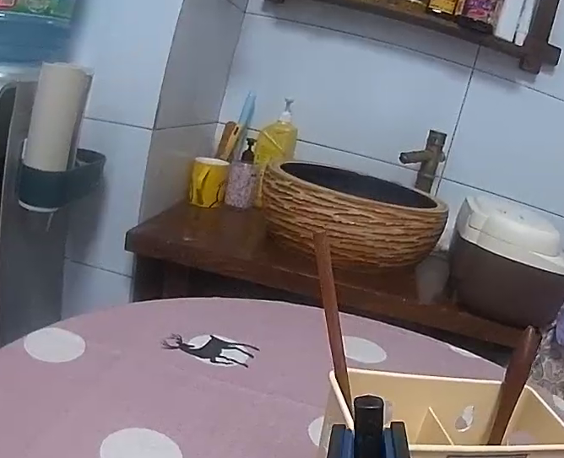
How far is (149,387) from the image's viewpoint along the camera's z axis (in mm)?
485

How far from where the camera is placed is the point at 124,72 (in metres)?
0.938

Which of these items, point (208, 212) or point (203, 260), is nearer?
point (203, 260)

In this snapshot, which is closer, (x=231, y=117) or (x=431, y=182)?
(x=431, y=182)

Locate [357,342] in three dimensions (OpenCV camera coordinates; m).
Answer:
(0.100, 0.151, 0.672)

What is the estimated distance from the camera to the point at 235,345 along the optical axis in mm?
606

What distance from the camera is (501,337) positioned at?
2.799ft

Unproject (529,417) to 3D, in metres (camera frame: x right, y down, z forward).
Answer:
(0.158, 0.120, 0.289)

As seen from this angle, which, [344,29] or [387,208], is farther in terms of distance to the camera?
[344,29]

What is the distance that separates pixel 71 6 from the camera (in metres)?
0.835

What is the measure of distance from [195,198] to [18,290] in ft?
1.535

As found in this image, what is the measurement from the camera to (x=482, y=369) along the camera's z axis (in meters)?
0.666

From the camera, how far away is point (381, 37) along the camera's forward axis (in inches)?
48.17

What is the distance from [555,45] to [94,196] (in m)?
1.147

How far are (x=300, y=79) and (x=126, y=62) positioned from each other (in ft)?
1.609

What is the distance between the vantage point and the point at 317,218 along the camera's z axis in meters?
0.919

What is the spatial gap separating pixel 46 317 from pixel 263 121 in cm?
70.4
